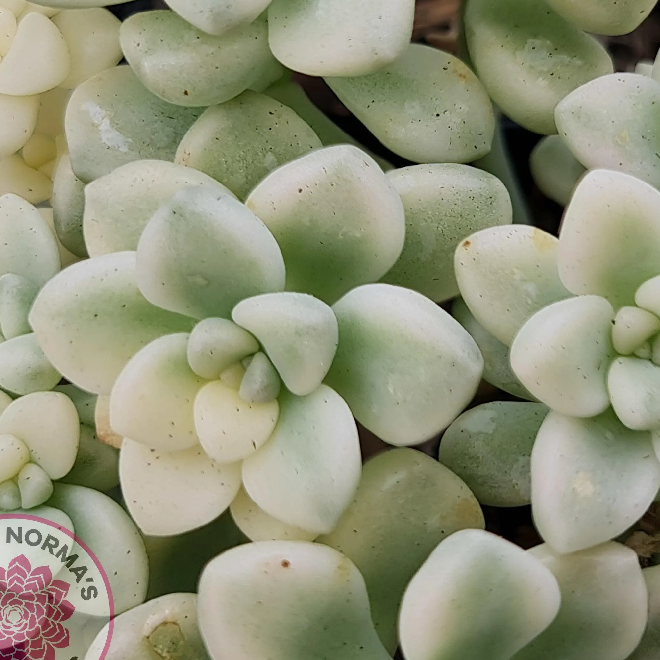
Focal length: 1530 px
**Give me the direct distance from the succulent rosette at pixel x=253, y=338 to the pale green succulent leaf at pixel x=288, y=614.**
The distance is about 3.0 centimetres.

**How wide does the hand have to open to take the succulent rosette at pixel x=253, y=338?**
5.0 centimetres, roughly.

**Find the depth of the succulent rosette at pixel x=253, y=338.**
It's roughly 17.1 centimetres from the lens.

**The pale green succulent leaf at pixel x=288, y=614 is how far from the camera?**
Roughly 16.5 centimetres from the viewpoint.

